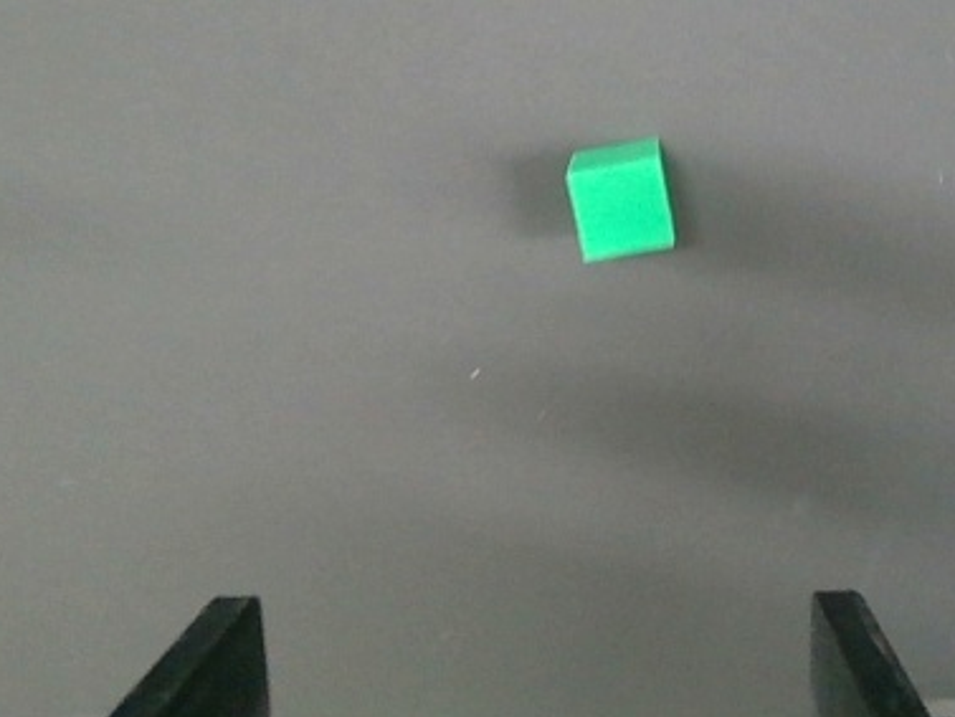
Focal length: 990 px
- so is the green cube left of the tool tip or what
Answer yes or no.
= no
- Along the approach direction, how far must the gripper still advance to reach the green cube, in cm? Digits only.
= 21.3
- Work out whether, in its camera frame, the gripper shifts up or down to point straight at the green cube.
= up
